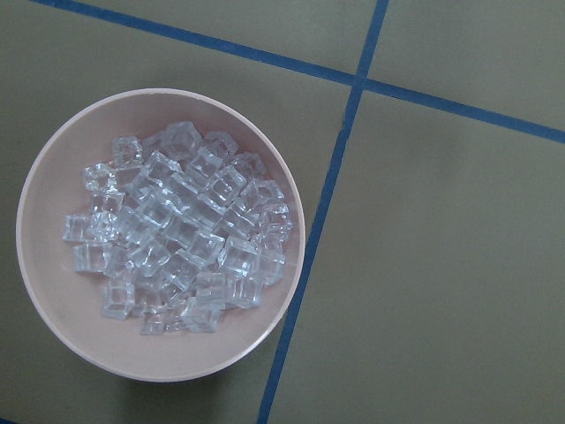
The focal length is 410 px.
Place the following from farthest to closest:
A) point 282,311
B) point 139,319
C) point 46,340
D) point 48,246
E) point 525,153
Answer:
point 46,340
point 525,153
point 139,319
point 48,246
point 282,311

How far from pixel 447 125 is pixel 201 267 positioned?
0.244m

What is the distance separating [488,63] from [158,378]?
371 mm

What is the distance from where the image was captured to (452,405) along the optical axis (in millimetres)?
370

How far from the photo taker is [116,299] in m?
0.332

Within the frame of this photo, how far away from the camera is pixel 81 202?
1.093 ft

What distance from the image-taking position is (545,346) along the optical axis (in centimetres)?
36.5

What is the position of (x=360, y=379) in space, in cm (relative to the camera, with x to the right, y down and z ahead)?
(7.0, 15.4, 37.3)

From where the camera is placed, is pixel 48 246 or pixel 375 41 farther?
pixel 375 41

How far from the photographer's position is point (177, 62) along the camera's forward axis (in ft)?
1.217

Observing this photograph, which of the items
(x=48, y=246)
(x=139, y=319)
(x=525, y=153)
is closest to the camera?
(x=48, y=246)

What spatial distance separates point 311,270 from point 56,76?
0.295m

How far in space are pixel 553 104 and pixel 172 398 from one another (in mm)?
434

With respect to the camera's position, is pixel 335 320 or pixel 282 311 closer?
pixel 282 311

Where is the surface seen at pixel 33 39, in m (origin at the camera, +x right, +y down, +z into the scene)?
(-0.232, -0.159, 0.376)

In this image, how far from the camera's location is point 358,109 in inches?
14.37

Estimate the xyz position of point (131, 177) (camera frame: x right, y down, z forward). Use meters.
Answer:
(-0.122, -0.026, 0.327)

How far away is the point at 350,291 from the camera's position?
371mm

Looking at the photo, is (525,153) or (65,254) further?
(525,153)

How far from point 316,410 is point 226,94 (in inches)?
11.82

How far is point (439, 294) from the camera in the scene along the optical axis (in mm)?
367

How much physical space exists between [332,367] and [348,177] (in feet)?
0.568

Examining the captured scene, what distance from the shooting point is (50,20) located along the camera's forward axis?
1.229 ft
